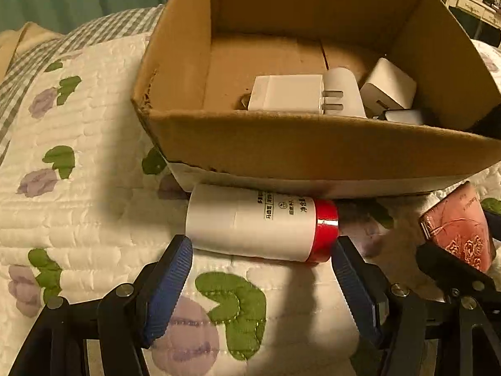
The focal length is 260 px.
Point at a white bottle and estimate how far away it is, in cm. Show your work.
Location: (257, 228)
Edges: (186, 216), (338, 233)
Apparent span = √((338 - 186)² + (233 - 216)²) = 153 px
Real span ≈ 7.0 cm
Depth = focal length × real span / apparent span = 260 × 7.0 / 153 = 11.9 cm
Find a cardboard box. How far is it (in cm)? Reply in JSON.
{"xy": [311, 143], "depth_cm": 8.4}
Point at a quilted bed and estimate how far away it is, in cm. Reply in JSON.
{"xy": [61, 222], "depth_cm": 12.5}
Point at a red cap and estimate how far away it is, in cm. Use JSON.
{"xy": [326, 236], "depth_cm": 11.2}
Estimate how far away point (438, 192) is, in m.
0.164
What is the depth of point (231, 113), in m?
0.069
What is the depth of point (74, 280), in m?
0.112
